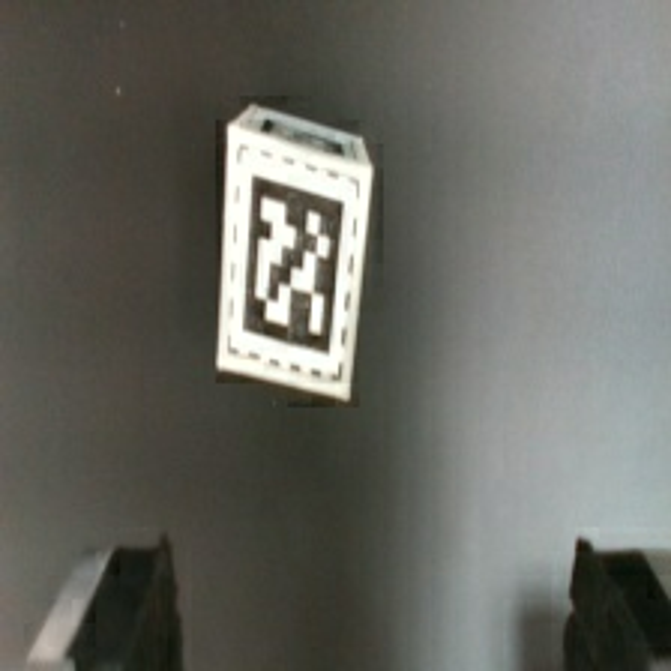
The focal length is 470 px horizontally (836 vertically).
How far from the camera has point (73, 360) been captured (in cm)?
13.8

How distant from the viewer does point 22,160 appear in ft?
0.42

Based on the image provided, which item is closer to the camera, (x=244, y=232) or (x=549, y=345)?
(x=244, y=232)

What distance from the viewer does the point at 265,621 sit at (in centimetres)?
15.5

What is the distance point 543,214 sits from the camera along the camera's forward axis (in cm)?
13.4

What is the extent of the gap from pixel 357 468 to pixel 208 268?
56 mm

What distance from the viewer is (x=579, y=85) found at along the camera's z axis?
0.421 ft

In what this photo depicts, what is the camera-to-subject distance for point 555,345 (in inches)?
5.56

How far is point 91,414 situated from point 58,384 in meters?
0.01

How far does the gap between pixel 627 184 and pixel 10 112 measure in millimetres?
169

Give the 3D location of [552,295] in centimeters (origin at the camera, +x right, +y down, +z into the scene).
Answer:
(6.2, -0.6, 13.8)

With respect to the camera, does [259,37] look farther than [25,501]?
No

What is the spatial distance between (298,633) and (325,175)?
0.09m

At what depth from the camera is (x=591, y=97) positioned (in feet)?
0.42

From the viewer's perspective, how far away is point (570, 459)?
148mm

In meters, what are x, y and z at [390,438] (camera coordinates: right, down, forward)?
(0.016, 0.019, 0.145)

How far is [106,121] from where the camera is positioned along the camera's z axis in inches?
4.98

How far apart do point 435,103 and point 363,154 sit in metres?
0.03

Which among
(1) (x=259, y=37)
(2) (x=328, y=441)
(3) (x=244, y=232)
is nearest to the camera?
(3) (x=244, y=232)

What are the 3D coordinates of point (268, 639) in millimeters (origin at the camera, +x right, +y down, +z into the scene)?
(-24, 57, 156)

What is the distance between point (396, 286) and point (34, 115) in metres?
0.10

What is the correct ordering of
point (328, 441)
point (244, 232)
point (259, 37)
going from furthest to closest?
point (328, 441) > point (259, 37) > point (244, 232)

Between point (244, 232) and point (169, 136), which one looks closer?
point (244, 232)
